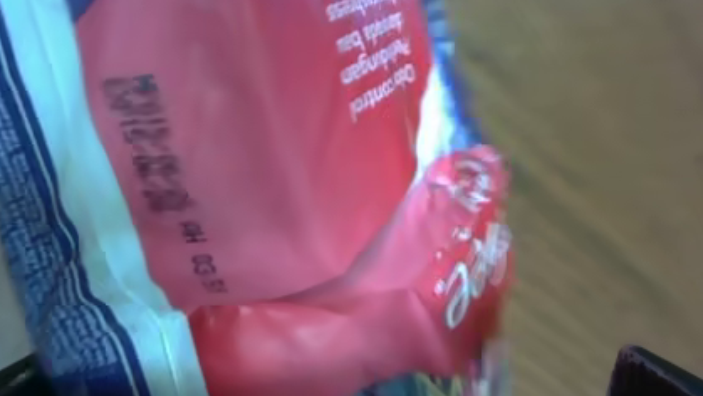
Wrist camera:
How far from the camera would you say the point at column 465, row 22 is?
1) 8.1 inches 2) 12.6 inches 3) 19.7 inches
1)
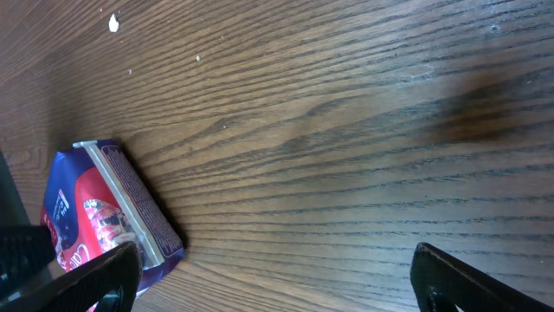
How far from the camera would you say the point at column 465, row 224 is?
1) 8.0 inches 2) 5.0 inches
2)
